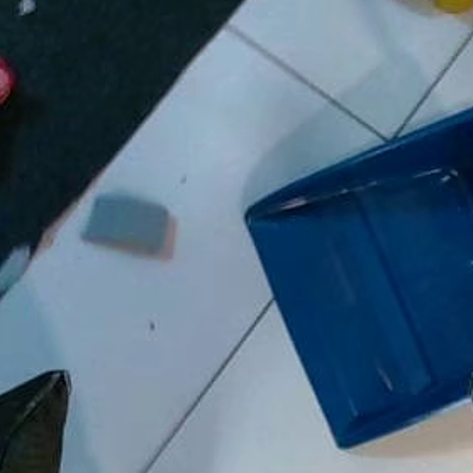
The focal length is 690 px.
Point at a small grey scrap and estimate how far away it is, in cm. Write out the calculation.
Location: (127, 221)
Endpoints: (91, 213), (174, 237)
Size in pixels = √((174 − 91)² + (237 − 213)²) = 86 px
Physical size ≈ 9.1 cm
Distance from the camera = focal length × physical size ÷ size in pixels = 690 × 9.1 ÷ 86 = 73.0 cm
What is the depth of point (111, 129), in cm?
74.7
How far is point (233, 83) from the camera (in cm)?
76.7
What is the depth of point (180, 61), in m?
0.768
